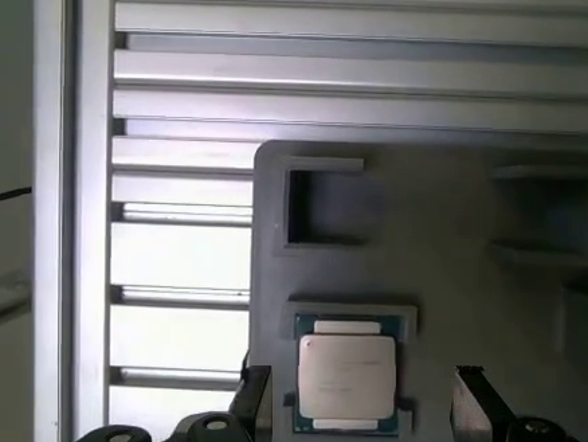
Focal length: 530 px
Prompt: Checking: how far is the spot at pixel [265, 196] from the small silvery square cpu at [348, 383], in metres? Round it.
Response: Roughly 0.09 m.

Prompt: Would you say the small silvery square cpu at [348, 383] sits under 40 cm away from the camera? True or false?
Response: True

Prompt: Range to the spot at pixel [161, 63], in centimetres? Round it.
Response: Looks like 25 cm.

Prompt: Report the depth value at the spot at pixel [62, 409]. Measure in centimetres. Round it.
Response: It's roughly 26 cm from the lens.

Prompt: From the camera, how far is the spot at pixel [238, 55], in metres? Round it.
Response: The depth is 0.25 m.

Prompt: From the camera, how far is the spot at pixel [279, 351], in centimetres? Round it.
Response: 24 cm from the camera.

